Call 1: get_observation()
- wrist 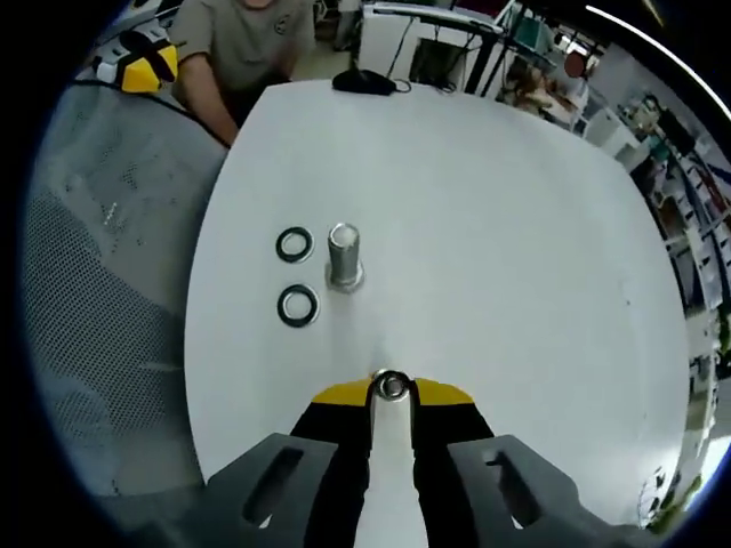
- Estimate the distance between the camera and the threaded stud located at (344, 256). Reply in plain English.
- It's about 0.148 metres away.
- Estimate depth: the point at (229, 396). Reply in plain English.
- Estimated at 0.151 metres.
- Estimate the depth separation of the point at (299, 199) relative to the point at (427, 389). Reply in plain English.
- About 0.135 metres.
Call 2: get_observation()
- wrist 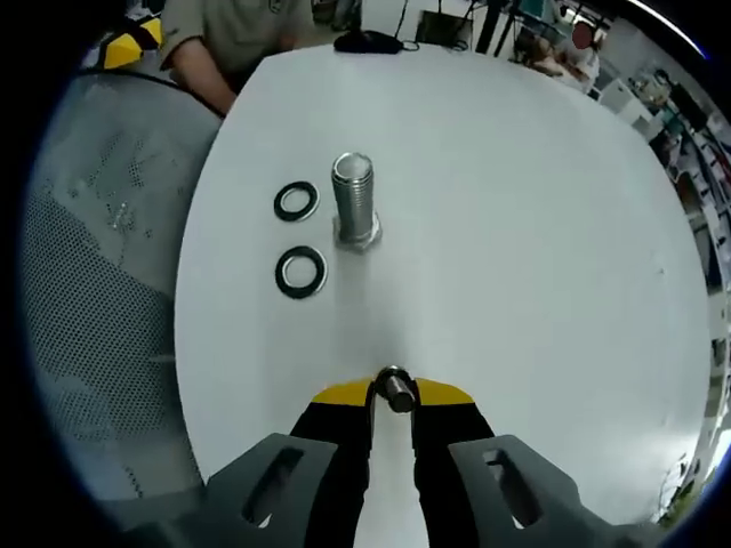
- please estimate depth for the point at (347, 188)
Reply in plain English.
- I'd say 0.103 metres.
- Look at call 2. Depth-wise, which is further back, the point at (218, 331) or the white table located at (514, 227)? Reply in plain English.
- I'd go with the white table located at (514, 227).
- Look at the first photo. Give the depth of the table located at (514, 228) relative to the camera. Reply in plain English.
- That's 0.254 metres.
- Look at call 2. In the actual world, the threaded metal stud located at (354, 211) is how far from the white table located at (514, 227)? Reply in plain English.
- Best guess: 0.132 metres.
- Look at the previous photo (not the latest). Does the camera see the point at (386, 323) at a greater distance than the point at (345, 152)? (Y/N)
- N
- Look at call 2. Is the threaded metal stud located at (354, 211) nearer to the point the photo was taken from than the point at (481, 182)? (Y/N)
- Y
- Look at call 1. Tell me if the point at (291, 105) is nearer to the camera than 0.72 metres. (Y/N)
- Y
